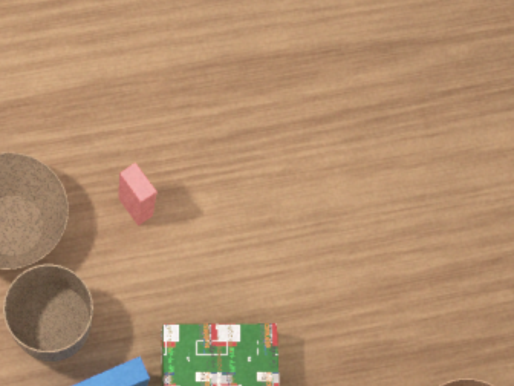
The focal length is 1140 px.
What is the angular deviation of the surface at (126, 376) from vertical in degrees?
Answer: 89 deg
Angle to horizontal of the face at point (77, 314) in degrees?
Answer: 0 deg
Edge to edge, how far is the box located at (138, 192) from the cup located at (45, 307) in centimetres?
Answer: 9.8 cm
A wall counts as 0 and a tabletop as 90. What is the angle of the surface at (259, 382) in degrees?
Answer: 90 deg
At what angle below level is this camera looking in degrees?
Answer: 72 deg
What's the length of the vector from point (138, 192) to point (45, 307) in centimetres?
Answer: 16.6 cm
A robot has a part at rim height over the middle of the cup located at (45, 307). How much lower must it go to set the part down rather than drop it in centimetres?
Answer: 7.8 cm
